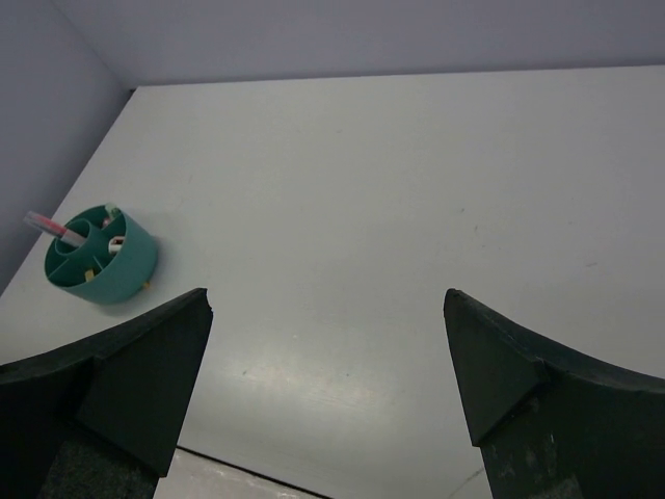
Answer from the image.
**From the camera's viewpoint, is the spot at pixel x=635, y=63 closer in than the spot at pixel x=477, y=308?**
no

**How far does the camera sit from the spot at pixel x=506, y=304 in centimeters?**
51.3

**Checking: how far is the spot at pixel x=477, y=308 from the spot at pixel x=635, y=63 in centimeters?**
74.6

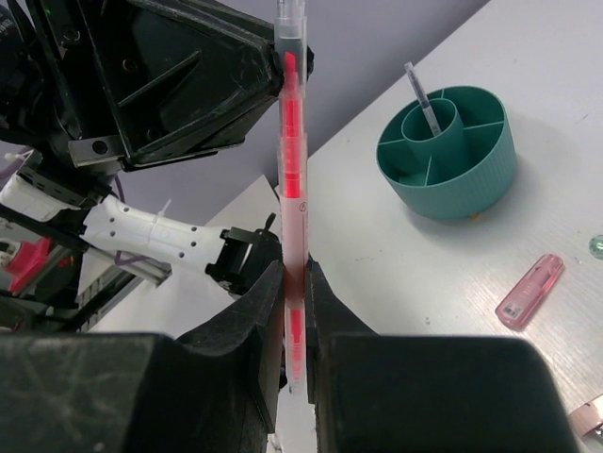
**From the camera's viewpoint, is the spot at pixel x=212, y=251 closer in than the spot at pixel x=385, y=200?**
yes

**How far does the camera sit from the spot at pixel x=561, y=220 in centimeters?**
39.0

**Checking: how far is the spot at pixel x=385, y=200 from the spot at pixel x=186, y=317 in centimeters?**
40.8

